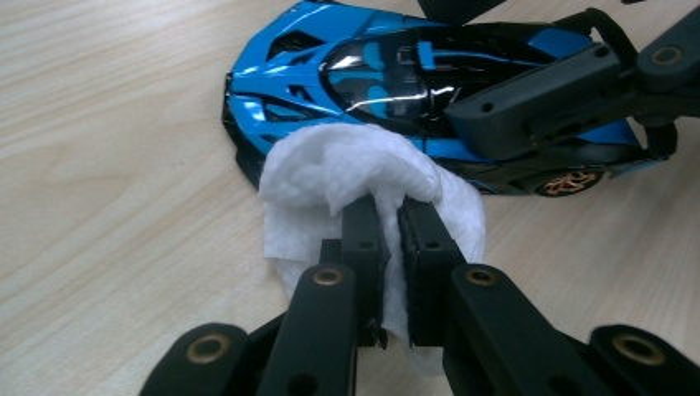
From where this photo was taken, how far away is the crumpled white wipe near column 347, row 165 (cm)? 7.8
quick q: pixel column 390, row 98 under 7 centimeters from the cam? no
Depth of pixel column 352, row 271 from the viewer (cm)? 6.2
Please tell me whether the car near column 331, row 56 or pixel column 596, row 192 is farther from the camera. pixel column 596, row 192
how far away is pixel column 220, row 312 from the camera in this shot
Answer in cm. 10.1
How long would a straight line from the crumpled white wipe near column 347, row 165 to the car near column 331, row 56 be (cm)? 5.9
